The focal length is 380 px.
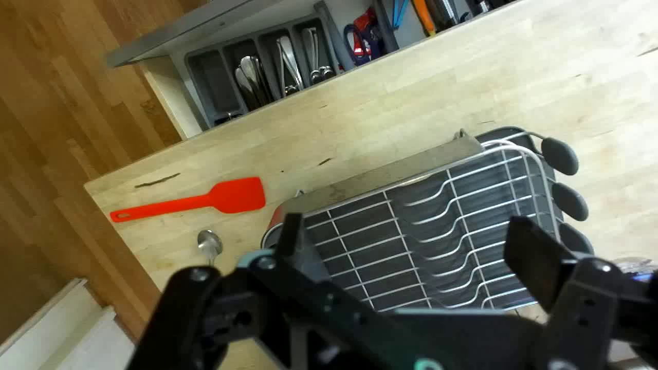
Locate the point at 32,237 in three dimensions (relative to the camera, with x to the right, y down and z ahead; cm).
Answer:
(-140.5, 23.9, 177.2)

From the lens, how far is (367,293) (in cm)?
59.5

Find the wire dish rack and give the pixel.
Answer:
(390, 180)

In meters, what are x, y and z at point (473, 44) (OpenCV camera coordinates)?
(0.181, -0.182, 0.482)

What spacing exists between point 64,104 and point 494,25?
5.366 feet

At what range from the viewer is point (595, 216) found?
57.0 cm

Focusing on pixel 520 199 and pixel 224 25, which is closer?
pixel 520 199

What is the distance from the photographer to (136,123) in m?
1.511

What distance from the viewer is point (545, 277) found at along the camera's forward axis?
0.130m

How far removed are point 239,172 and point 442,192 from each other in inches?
11.85

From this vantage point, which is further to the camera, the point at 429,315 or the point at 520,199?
the point at 520,199

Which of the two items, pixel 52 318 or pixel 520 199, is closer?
pixel 520 199

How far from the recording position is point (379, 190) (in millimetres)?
448

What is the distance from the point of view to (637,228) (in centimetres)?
57.3

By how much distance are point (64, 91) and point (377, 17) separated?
1412 millimetres

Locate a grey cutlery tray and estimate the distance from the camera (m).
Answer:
[207, 77], 0.691 m

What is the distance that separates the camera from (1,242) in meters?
1.796

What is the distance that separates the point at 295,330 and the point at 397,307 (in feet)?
1.786

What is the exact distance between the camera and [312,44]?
0.650 meters
